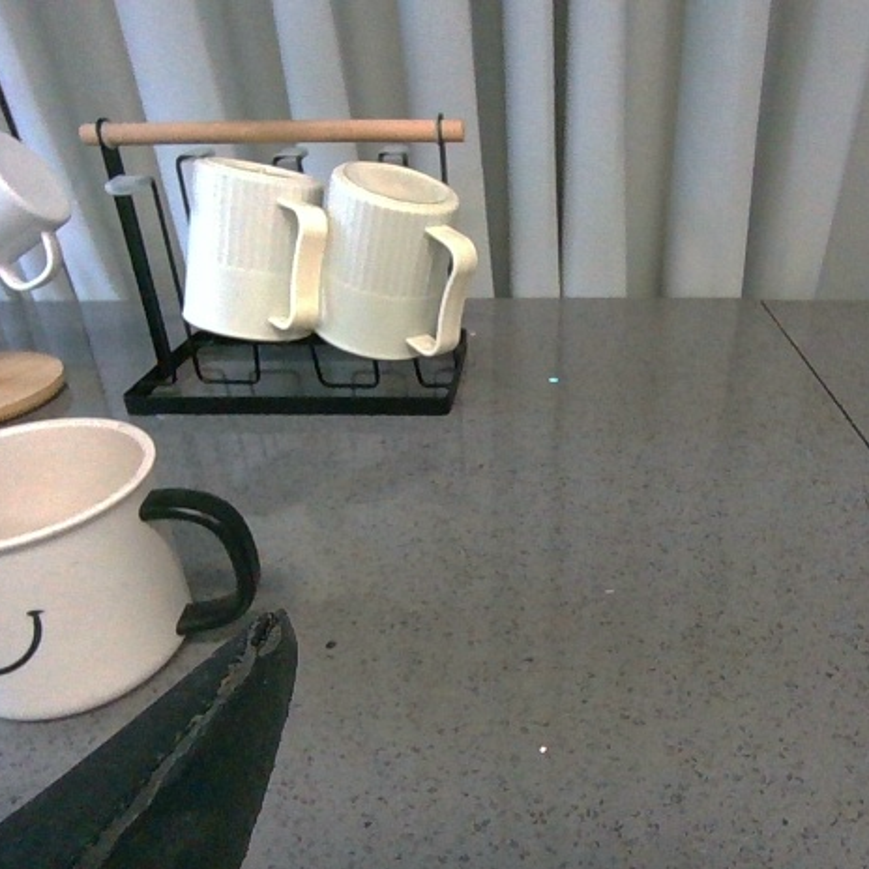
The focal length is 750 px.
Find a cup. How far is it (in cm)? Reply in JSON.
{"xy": [38, 568], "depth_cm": 24.9}
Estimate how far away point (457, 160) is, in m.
0.659
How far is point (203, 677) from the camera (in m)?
0.084
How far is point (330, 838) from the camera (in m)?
0.243
